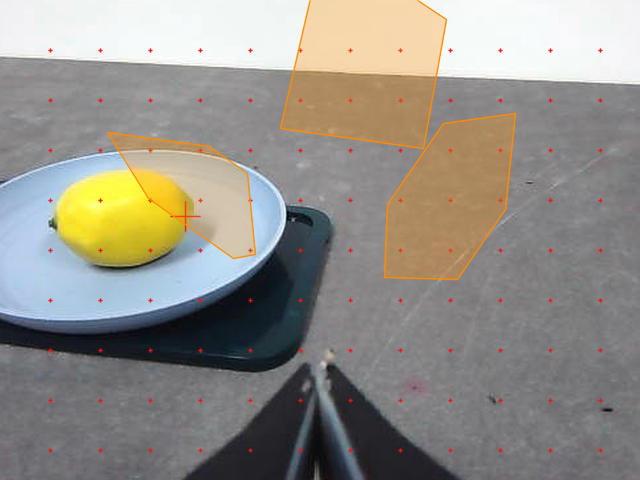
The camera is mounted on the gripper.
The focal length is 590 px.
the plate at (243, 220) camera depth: 39.3 cm.
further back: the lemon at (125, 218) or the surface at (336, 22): The surface at (336, 22).
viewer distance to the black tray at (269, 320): 32.1 cm.
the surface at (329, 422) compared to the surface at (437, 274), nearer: The surface at (329, 422).
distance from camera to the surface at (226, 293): 31.4 cm.
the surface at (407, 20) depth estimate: 71.2 cm.
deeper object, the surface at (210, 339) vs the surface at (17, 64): The surface at (17, 64).
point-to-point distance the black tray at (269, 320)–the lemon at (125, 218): 9.7 cm.
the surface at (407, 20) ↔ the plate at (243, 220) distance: 43.1 cm.
